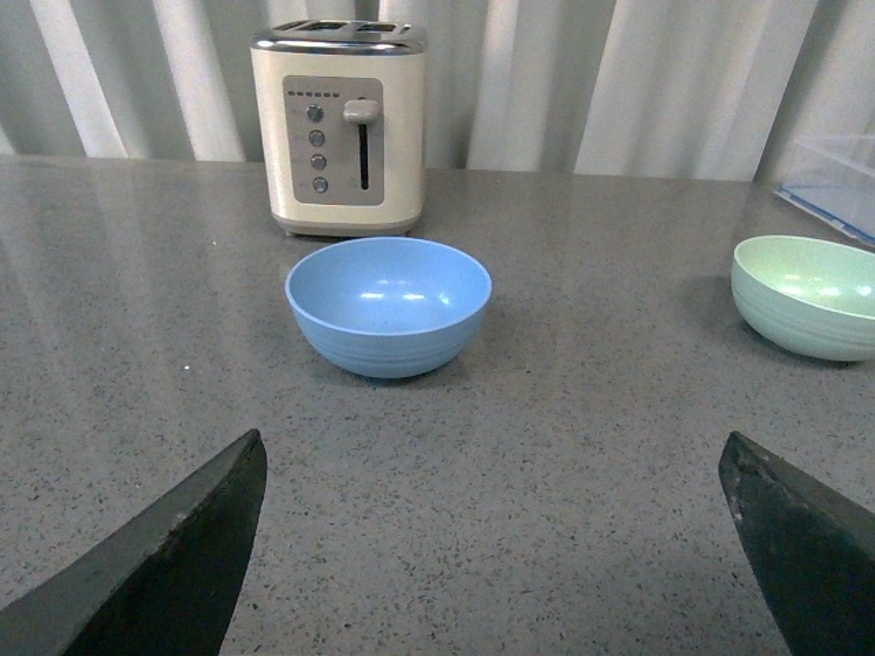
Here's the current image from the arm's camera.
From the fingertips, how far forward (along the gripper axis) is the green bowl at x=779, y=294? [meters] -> 0.253 meters.
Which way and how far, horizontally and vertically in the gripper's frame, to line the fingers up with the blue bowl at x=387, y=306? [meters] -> Left by 0.047 meters and down by 0.122 meters.
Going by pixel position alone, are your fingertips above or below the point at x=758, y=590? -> Above.
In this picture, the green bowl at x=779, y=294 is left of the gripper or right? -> Right.
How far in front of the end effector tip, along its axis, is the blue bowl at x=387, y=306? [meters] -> 0.300 meters.
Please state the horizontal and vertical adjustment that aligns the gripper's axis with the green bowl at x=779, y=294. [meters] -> Right by 0.223 meters and down by 0.089 meters.
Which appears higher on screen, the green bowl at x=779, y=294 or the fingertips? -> The green bowl at x=779, y=294.
